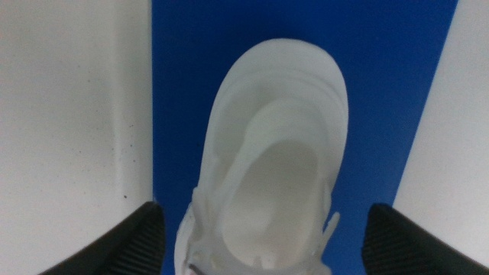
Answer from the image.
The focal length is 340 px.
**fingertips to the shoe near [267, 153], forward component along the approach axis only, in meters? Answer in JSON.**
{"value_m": 0.021}

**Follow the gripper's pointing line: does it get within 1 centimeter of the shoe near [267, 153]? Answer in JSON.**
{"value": false}

